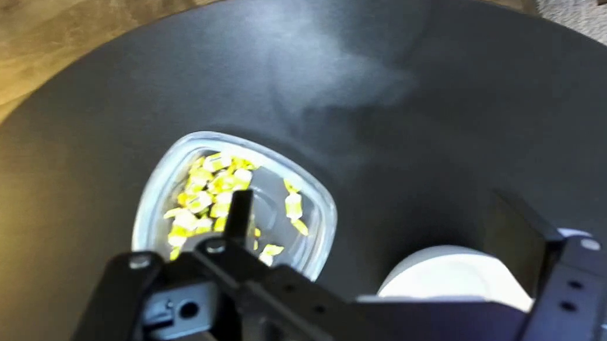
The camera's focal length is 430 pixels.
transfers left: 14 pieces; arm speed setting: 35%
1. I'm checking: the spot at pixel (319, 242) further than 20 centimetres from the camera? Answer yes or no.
yes
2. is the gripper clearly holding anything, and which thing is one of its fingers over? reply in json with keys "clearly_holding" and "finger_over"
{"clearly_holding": false, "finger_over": "clear container with yellow and white pieces"}
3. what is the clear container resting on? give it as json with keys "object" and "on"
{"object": "clear container", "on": "dark round table"}
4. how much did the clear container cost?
can't tell from the photo
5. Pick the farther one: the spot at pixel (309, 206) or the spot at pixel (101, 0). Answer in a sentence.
The spot at pixel (101, 0) is farther.
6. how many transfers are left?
there are 14 pieces left to transfer.
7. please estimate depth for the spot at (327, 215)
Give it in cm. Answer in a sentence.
I'd say 42.5 centimetres.
